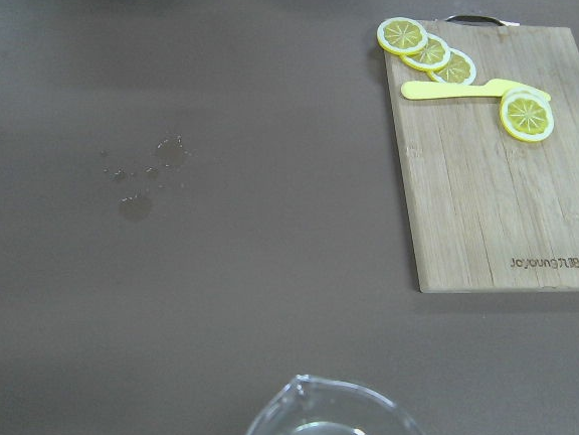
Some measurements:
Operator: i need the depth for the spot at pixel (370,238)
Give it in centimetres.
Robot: I'd estimate 45.1 cm.
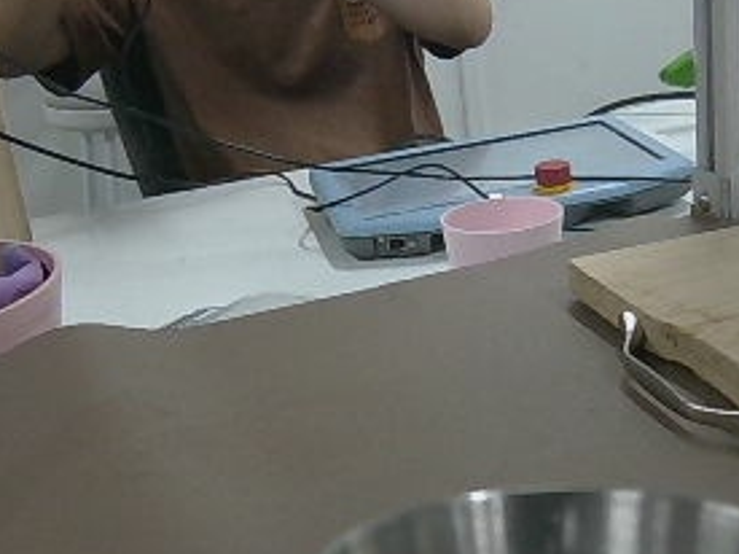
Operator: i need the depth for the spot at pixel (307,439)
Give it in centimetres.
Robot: I'd estimate 45.2 cm.
